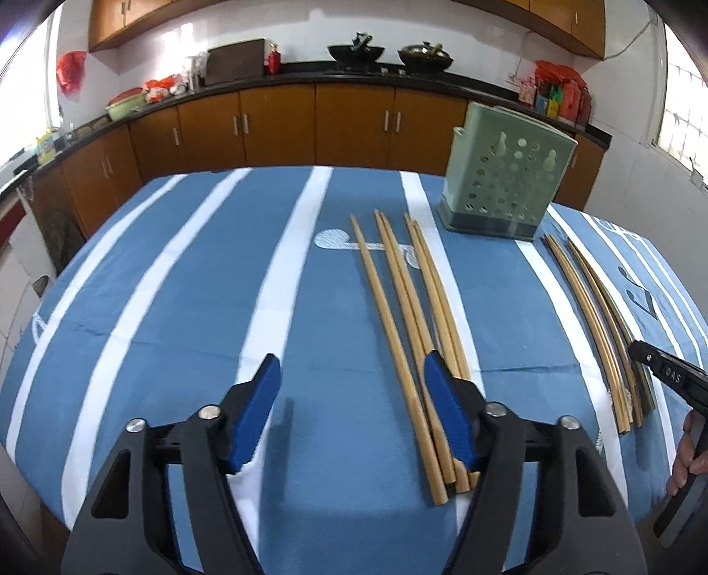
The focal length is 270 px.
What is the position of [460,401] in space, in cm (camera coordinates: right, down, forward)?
(3.5, 3.8, 8.0)

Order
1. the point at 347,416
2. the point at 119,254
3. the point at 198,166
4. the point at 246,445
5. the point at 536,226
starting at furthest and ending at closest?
1. the point at 198,166
2. the point at 536,226
3. the point at 119,254
4. the point at 347,416
5. the point at 246,445

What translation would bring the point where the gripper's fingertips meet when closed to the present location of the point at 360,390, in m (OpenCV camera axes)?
(0.005, 0.027, 0.025)

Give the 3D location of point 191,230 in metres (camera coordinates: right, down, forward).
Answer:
(-0.182, -0.064, 0.266)

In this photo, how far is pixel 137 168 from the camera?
1.169 meters

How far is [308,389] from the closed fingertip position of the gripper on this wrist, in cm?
4.4

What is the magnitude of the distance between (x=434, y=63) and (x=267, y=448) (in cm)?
168.9

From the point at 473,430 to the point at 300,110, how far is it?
1.402 m

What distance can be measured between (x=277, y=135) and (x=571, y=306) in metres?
1.392

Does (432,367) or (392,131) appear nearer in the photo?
(432,367)

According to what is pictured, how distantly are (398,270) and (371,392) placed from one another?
0.354 feet

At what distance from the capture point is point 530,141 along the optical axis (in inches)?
7.81

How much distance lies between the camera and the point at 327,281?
21.9 centimetres

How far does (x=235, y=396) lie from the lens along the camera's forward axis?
0.267 feet

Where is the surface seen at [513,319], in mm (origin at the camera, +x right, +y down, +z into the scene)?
(134, 27, 200)

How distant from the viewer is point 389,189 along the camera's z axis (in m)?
0.349

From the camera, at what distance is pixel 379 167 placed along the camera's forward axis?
1351 millimetres

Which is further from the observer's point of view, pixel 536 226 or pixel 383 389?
pixel 536 226

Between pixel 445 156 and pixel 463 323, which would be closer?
pixel 463 323

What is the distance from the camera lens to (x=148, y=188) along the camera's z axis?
360mm

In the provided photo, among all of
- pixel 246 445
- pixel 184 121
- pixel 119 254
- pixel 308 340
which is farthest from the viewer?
pixel 184 121

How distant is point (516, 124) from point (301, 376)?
277mm

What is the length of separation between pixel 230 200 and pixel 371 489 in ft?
1.115

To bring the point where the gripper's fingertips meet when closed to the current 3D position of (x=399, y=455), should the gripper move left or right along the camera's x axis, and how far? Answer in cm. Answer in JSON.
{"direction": "right", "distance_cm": 2.6}

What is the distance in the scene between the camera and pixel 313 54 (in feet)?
4.153

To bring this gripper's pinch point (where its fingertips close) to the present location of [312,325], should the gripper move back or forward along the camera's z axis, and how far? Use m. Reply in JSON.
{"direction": "forward", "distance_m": 0.057}

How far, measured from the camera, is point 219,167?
4.205 feet
